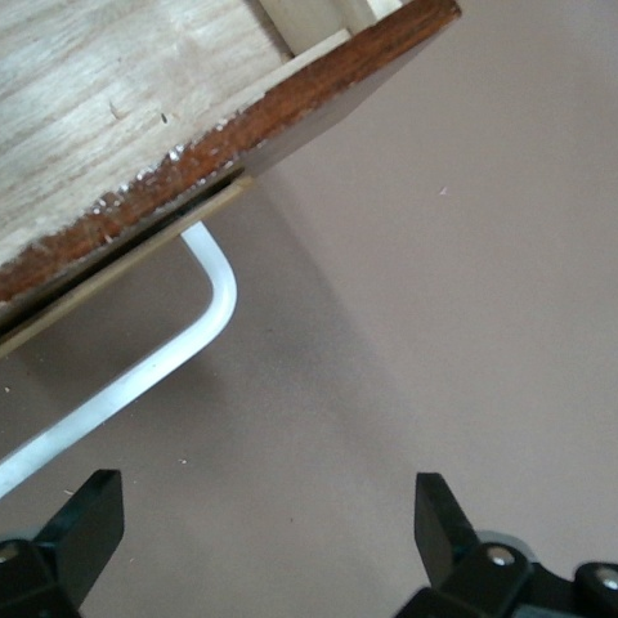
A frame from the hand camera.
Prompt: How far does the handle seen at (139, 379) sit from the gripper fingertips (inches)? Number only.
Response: 2.3

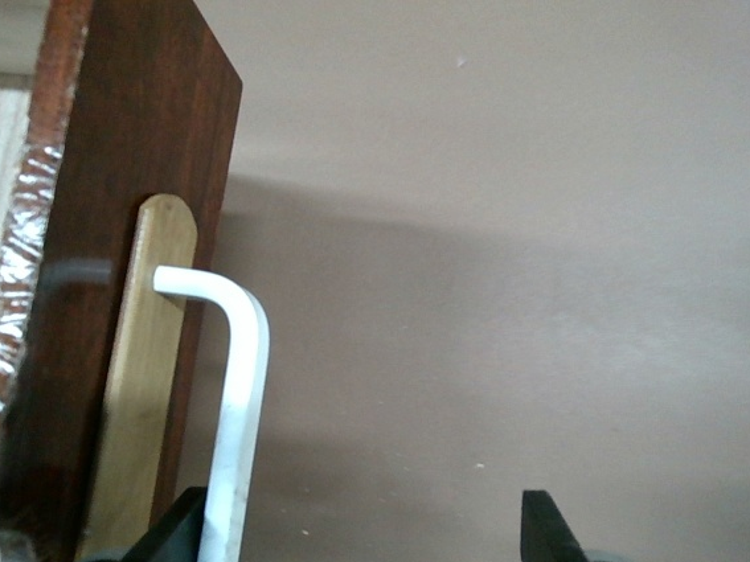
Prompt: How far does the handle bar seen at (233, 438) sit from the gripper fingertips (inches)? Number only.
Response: 2.1

